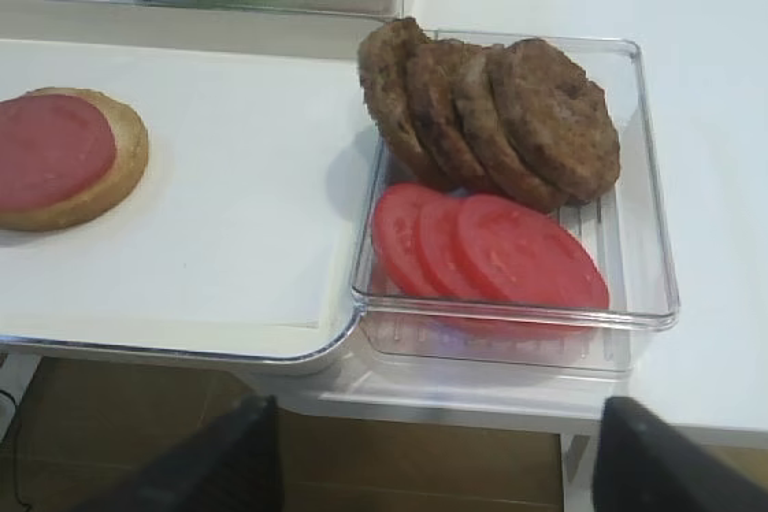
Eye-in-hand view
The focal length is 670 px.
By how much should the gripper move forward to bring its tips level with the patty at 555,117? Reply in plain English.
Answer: 9.6 in or so.
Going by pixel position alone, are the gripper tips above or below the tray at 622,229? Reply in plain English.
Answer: The gripper tips appear below the tray at 622,229 in the image.
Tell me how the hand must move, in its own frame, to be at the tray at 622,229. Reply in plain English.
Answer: The TCP reaches the tray at 622,229 after a tool-frame translation of 3.9 in to the right, 1.0 in down and 9.5 in forward.
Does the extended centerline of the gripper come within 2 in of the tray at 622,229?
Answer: No.
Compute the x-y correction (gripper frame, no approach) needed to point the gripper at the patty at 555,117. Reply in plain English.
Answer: The gripper should go 2.3 in to the right and 1.3 in up.
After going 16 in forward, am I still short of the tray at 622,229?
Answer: No.
